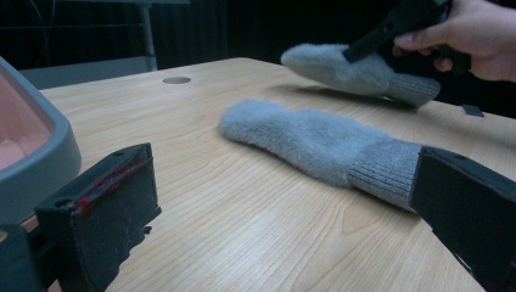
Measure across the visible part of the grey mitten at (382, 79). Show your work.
Actual size: about 22.1 cm
Opposite edges: (287, 51), (436, 95)
Size in pixels = sqrt((436 - 287)^2 + (95 - 51)^2) = 155 px
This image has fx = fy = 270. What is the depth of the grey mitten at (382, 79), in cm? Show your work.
Depth = focal length * actual size / size in pixels = 270 * 22.1 / 155 = 38.5 cm
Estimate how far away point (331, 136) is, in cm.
23.9
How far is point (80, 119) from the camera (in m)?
0.315
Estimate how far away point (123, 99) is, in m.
0.386
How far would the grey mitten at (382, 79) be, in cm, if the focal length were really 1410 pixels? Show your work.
Depth = focal length * actual size / size in pixels = 1410 * 22.1 / 155 = 201.0 cm
